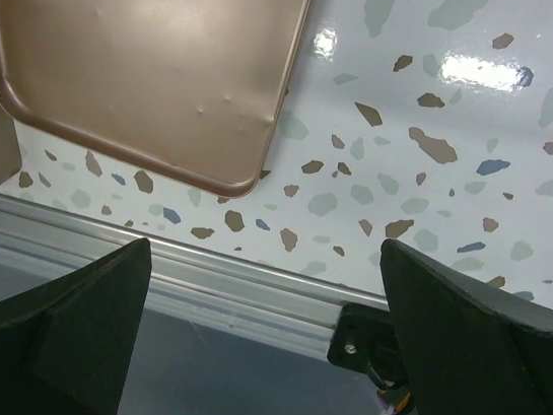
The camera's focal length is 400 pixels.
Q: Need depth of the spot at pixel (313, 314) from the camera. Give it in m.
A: 0.320m
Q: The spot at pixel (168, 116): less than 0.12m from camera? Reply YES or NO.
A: NO
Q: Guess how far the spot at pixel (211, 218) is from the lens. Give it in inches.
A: 11.4in
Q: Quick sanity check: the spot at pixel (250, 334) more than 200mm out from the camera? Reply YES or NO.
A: YES
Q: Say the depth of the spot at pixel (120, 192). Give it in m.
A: 0.296m
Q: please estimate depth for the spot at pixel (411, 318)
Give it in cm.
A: 11.8cm
